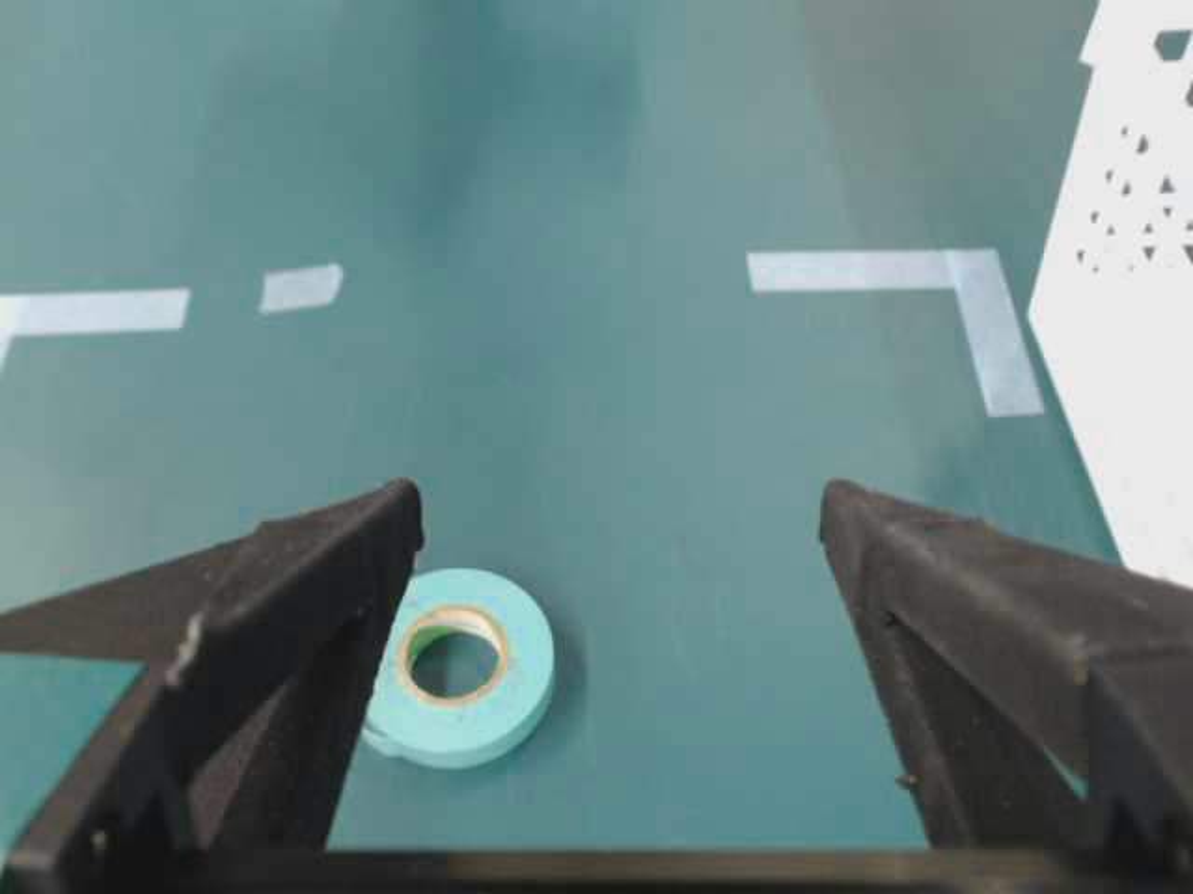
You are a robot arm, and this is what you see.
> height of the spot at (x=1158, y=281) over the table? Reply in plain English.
Relative to the table, the height of the spot at (x=1158, y=281) is 8.2 centimeters.
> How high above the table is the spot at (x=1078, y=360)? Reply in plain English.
Measured up from the table, the spot at (x=1078, y=360) is at 2.3 centimeters.
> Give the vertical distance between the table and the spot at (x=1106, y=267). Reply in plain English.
The spot at (x=1106, y=267) is 6.1 centimeters above the table.
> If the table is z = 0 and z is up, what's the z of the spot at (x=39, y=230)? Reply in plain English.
Relative to the table, the height of the spot at (x=39, y=230) is 0.0 centimeters.
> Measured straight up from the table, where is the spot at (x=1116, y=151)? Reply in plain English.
Relative to the table, the height of the spot at (x=1116, y=151) is 9.3 centimeters.
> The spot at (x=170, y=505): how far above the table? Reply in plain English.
The spot at (x=170, y=505) is 0.0 centimeters above the table.
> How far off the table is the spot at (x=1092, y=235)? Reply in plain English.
Measured up from the table, the spot at (x=1092, y=235) is at 6.3 centimeters.
